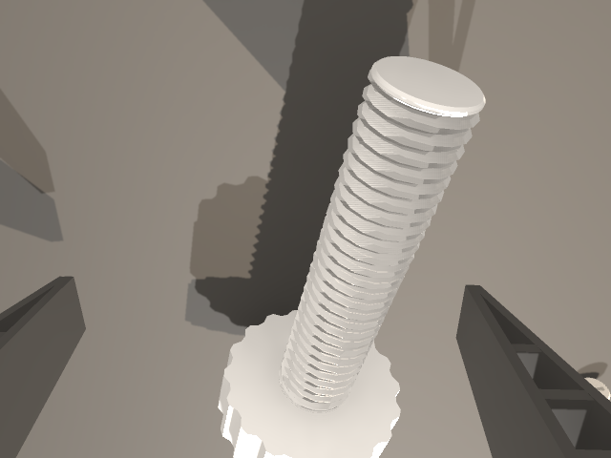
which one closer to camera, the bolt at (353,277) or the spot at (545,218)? The bolt at (353,277)
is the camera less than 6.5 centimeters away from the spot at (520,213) No
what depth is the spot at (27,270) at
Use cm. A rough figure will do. 13 centimeters
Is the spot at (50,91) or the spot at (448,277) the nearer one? The spot at (50,91)
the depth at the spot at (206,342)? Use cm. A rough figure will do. 16 centimeters
